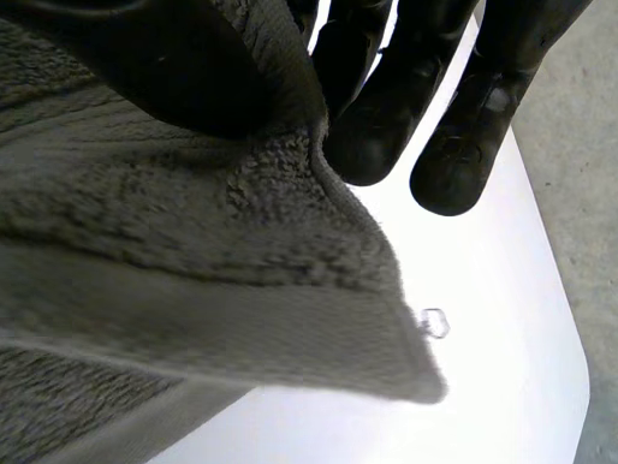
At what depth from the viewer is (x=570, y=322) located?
1.846ft

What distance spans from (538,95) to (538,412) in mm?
329

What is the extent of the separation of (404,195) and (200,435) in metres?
0.21

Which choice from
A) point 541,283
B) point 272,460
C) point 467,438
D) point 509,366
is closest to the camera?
point 272,460

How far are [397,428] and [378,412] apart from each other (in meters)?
0.02

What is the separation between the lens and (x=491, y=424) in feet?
1.17

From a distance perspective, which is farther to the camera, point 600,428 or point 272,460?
point 600,428

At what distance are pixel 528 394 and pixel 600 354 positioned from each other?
21.5 cm

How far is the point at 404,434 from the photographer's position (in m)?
0.27

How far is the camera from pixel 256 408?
7.70 inches

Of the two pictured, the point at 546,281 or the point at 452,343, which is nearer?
the point at 452,343

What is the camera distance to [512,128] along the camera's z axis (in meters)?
0.55

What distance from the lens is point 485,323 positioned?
0.38 metres

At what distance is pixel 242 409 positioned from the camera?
19.1 centimetres

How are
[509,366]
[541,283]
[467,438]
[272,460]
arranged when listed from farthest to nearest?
1. [541,283]
2. [509,366]
3. [467,438]
4. [272,460]

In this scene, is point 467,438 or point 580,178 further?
point 580,178

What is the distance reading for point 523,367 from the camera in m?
0.42

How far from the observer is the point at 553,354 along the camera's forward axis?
494mm

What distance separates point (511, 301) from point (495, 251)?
0.155 feet

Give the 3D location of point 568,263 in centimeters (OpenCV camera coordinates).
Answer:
(30.4, 3.7, 56.0)

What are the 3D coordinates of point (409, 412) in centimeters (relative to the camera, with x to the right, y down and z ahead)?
(5.8, 10.5, 27.8)

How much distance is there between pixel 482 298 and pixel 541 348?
0.13 metres

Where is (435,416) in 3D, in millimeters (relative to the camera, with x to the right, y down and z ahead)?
(79, 115, 299)
